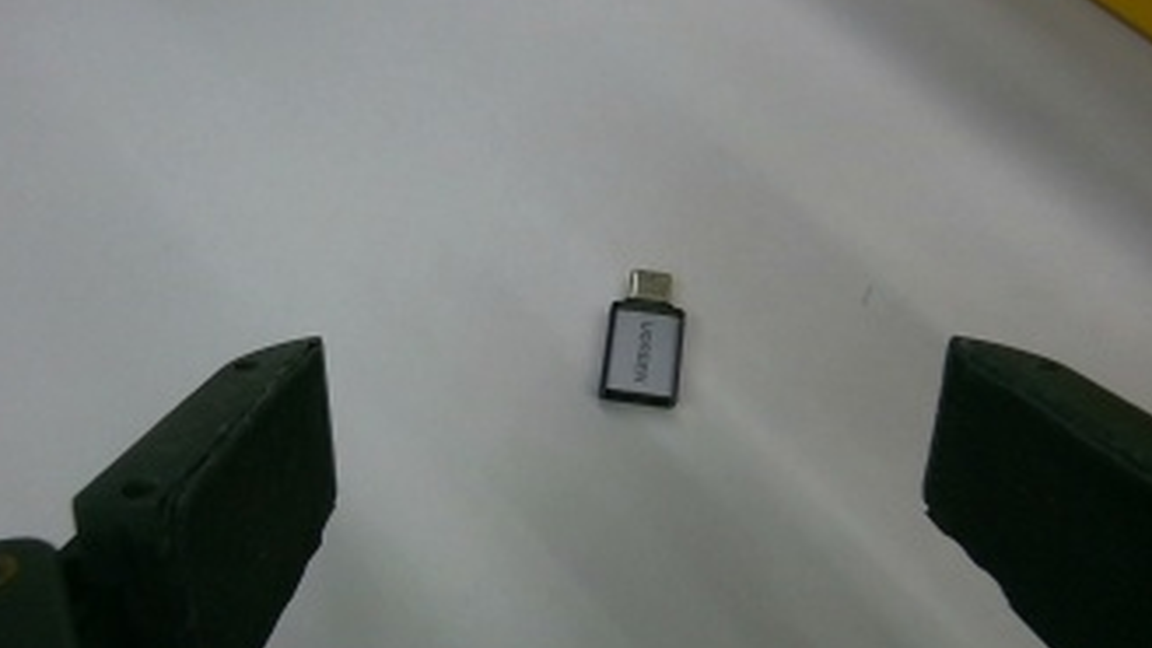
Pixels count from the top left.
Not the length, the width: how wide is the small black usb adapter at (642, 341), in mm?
Approx. 13 millimeters
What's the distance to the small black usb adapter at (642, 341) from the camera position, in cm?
Approx. 14.2 centimeters
